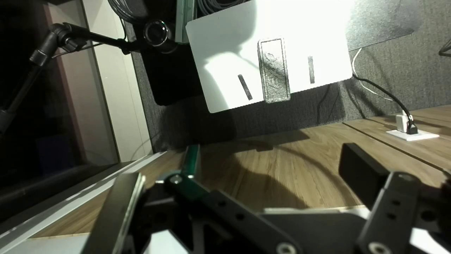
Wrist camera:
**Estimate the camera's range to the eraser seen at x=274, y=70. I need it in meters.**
0.506

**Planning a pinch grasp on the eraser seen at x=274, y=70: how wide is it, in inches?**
2.0

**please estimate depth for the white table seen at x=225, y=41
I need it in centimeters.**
54.6

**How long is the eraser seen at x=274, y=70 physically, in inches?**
4.8

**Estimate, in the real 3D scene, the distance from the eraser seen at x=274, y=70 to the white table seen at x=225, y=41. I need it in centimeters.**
12.5

